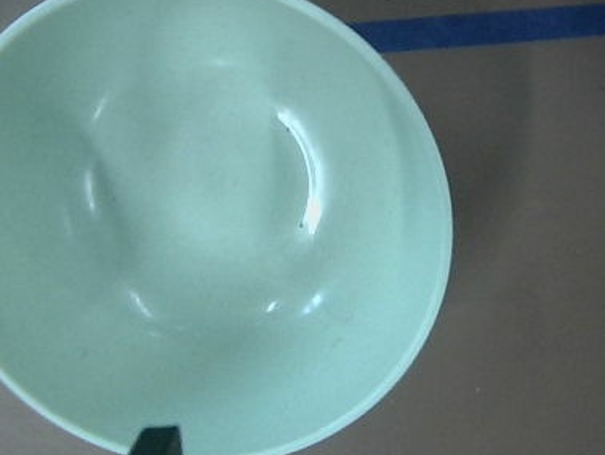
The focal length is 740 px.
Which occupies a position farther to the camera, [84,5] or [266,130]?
[266,130]

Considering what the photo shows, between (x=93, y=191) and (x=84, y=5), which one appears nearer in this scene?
(x=84, y=5)

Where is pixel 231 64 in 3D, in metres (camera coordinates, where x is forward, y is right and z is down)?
(0.222, -0.021, -0.049)

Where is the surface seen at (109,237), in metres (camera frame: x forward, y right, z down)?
(0.243, -0.061, 0.003)

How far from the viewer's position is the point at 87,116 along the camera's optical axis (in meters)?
0.225

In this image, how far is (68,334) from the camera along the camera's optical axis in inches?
8.89

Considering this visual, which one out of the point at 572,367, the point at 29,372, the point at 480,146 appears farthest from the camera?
the point at 572,367

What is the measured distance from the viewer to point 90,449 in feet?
0.932

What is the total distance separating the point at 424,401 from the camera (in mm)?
266

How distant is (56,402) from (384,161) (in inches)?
4.41

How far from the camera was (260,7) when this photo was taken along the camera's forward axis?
18.7 cm

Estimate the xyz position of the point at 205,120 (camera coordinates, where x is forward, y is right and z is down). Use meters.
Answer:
(0.232, -0.030, -0.033)

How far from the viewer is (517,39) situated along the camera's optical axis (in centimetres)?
22.3

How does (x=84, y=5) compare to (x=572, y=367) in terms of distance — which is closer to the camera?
(x=84, y=5)

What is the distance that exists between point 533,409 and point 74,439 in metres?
0.166

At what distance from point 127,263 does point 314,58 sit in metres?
0.093

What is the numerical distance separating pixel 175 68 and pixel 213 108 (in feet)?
0.056

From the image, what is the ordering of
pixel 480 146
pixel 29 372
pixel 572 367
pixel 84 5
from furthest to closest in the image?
pixel 572 367
pixel 480 146
pixel 29 372
pixel 84 5

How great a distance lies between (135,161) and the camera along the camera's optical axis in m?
0.238

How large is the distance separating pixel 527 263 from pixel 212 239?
10.5 cm

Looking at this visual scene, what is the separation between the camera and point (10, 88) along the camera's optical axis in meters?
0.196

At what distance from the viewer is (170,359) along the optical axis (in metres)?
0.235
